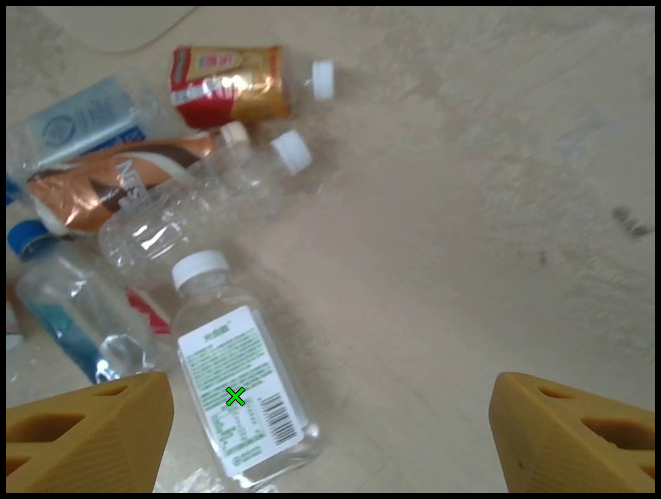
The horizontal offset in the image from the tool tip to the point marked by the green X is 61 mm left.
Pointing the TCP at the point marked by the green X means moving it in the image down.
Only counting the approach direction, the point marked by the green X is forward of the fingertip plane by 114 mm.
